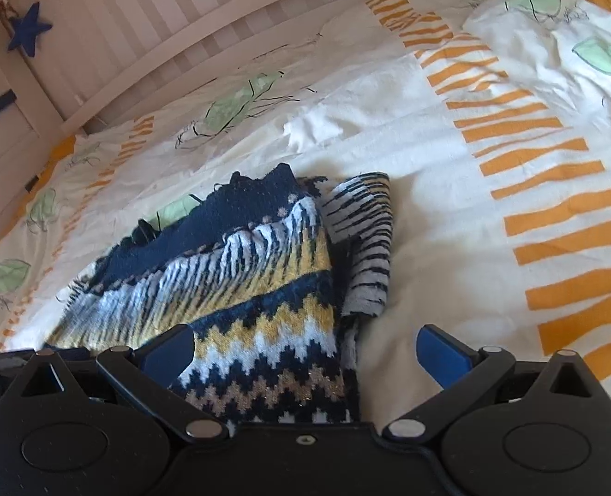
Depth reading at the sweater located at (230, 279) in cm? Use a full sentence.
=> The distance between the camera and the sweater located at (230, 279) comes out to 23.9 cm.
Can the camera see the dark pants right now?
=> Nope.
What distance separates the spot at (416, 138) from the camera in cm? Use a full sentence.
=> The spot at (416, 138) lies at roughly 28.8 cm from the camera.
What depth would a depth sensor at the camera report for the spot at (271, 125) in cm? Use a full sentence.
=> The estimated depth of the spot at (271, 125) from the camera is 44.2 cm.
